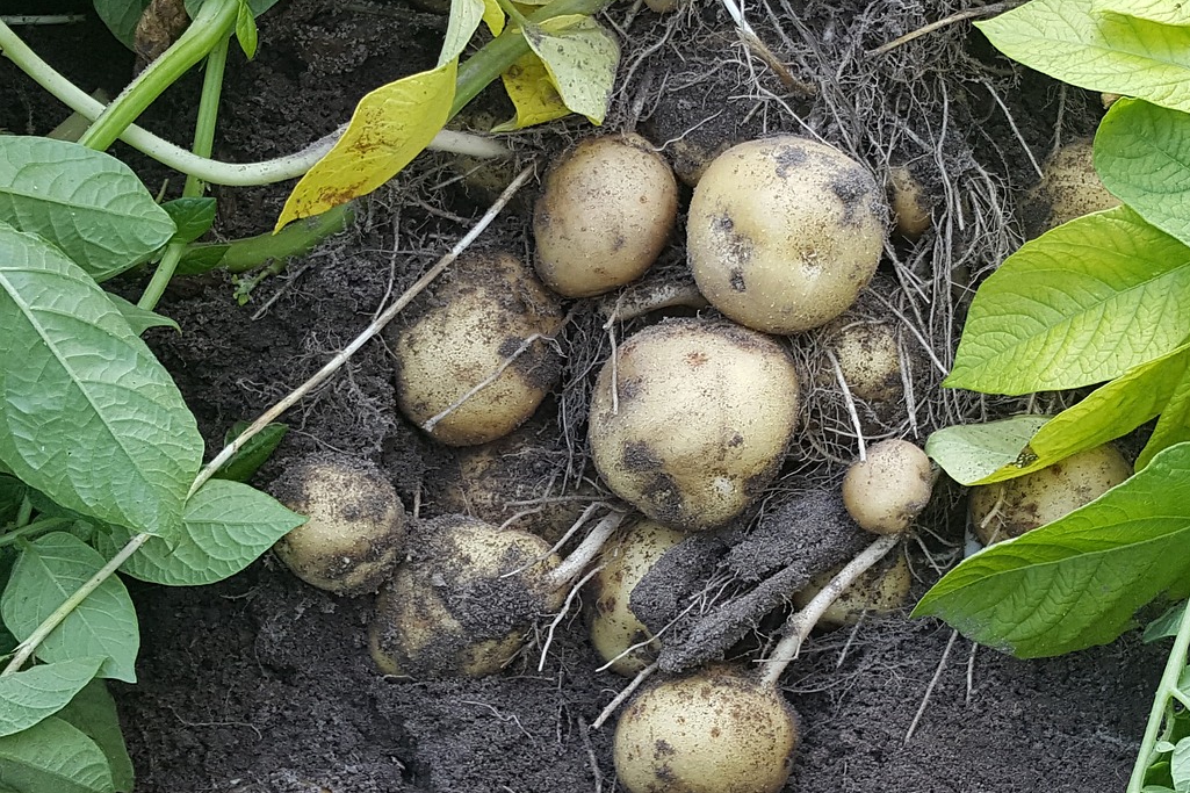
To grasp the potato at (693, 420), the gripper must open about 68 mm.
Taking its longest dimension, the yellowing leaf at (376, 142) measures about 72 mm.
